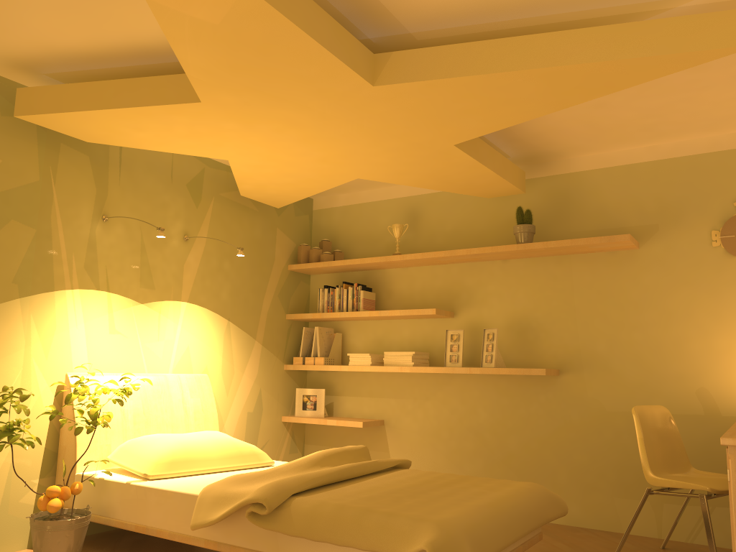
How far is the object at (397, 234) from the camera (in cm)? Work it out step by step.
Endpoints: (397, 223), (397, 254)
True size ~ 23.5 cm
Apparent size = 254 - 223 = 31 px
Focal length ~ 640 px
Distance from the camera = focal length * true size / apparent size = 640 * 23.5 / 31 = 485.2 cm
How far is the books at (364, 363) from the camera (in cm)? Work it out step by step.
Endpoints: (348, 363), (383, 363)
True size ~ 26.5 cm
Apparent size = 383 - 348 = 35 px
Distance from the camera = focal length * true size / apparent size = 640 * 26.5 / 35 = 484.6 cm
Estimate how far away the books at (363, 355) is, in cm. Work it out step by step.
Endpoints: (347, 355), (383, 355)
True size ~ 27.0 cm
Apparent size = 383 - 347 = 36 px
Distance from the camera = focal length * true size / apparent size = 640 * 27.0 / 36 = 480.0 cm
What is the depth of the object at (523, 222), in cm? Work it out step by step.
Endpoints: (520, 206), (520, 243)
True size ~ 25.0 cm
Apparent size = 243 - 206 = 37 px
Distance from the camera = focal length * true size / apparent size = 640 * 25.0 / 37 = 432.4 cm
